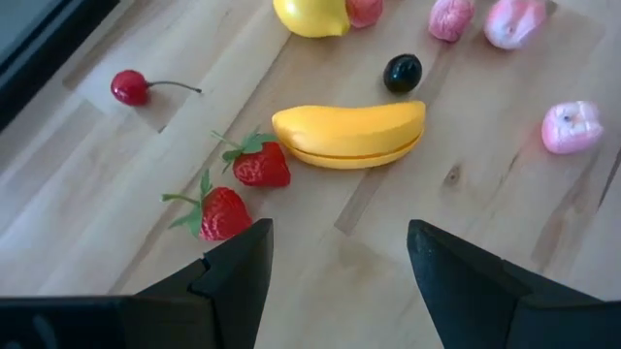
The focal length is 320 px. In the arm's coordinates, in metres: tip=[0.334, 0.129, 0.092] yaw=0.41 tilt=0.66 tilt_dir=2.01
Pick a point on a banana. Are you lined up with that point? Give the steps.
Banana: at (343, 139)
Going straight down, the gripper lands at: (334, 252)
Error right in the picture ≈ 0.006 m
Error up in the picture ≈ 0.059 m
Picture right, in the arm's axes = (cos(yaw), sin(yaw)) = (cos(0.41), sin(0.41)) = (0.917, 0.399)
Picture up, in the arm's axes = (-sin(yaw), cos(yaw)) = (-0.399, 0.917)
Move = error right × picture right + error up × picture up = 0.006 × (0.917, 0.399) + 0.059 × (-0.399, 0.917) = (-0.018, 0.056) m
Target = tip + move = (0.334, 0.129) + (-0.018, 0.056) = (0.316, 0.185) m
Length of the move = √((-0.018)² + 0.056²) = 0.059 m
Lined up (within 0.02 m)? 0.059 ≥ 0.02, so no
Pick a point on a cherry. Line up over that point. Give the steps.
Cherry: at (130, 85)
Going straight down, the gripper lands at: (334, 252)
Error right in the picture ≈ -0.131 m
Error up in the picture ≈ 0.104 m
Picture right, in the arm's axes = (cos(yaw), sin(yaw)) = (cos(0.41), sin(0.41)) = (0.917, 0.399)
Picture up, in the arm's axes = (-sin(yaw), cos(yaw)) = (-0.399, 0.917)
Move = error right × picture right + error up × picture up = -0.131 × (0.917, 0.399) + 0.104 × (-0.399, 0.917) = (-0.162, 0.043) m
Target = tip + move = (0.334, 0.129) + (-0.162, 0.043) = (0.172, 0.172) m
Length of the move = √((-0.162)² + 0.043²) = 0.168 m
Lined up before moving (within 0.02 m)? 0.168 ≥ 0.02, so no
